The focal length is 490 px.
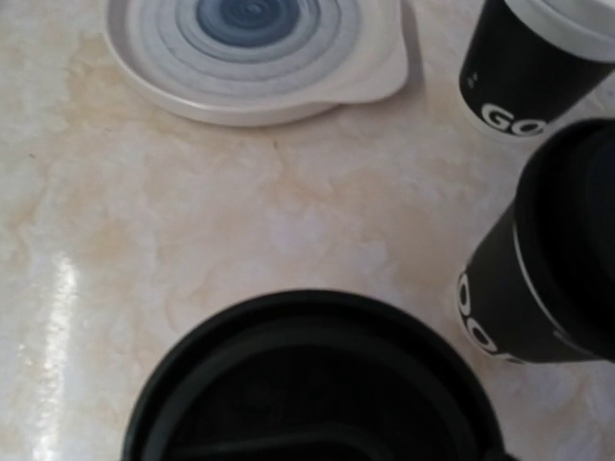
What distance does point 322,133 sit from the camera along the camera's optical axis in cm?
27.8

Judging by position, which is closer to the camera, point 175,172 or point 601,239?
point 601,239

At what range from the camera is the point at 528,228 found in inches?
5.65

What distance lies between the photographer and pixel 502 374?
0.232 metres

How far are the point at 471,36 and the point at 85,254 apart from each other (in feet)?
0.927

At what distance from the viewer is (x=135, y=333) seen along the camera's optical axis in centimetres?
23.0

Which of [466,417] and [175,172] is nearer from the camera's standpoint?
[466,417]

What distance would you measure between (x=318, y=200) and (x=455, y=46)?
0.151 m

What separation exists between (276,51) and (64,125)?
134 millimetres

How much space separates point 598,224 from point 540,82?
119 mm

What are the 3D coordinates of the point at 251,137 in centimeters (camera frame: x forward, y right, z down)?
(27.4, -2.9, -5.3)

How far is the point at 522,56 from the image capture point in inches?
8.42

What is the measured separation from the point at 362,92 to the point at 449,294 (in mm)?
117

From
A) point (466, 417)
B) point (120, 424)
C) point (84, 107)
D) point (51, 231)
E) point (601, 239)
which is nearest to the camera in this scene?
point (466, 417)

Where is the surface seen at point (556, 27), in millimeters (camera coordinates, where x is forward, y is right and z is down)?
(186, 108, -87)

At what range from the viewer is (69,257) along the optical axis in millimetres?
242

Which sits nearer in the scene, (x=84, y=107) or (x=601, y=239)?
(x=601, y=239)

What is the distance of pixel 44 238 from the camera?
0.802ft

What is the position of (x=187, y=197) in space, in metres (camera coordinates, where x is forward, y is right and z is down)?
(0.258, -0.061, -0.018)

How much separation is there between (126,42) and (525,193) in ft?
0.822

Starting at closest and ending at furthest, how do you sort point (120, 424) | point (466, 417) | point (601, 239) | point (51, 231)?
point (466, 417)
point (601, 239)
point (120, 424)
point (51, 231)

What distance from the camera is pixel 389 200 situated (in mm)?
264

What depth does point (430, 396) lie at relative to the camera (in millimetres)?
104
